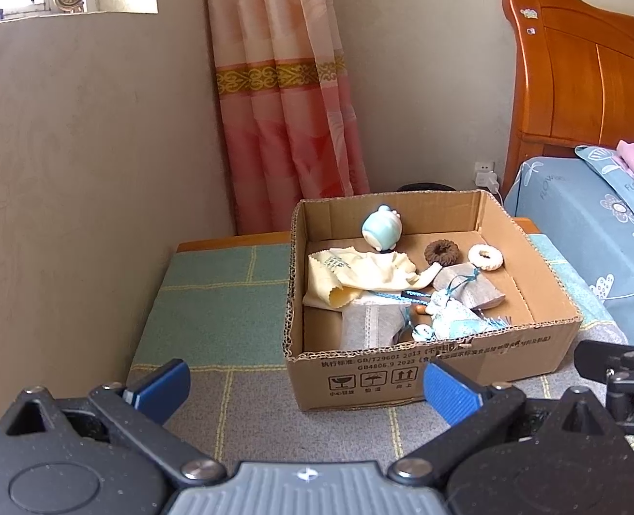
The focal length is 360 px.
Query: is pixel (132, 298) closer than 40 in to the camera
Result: yes
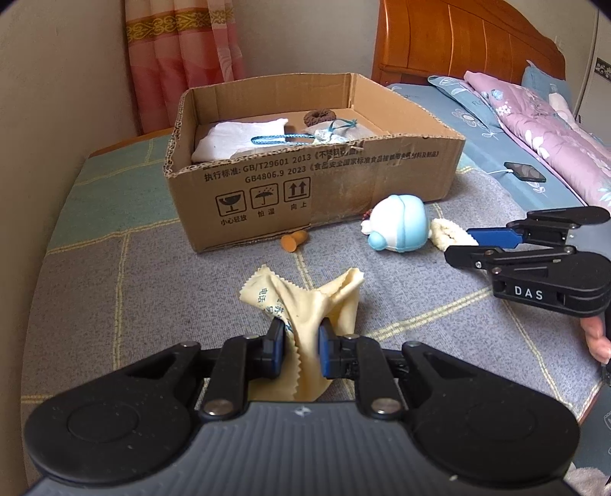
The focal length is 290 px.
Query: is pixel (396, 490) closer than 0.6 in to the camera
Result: no
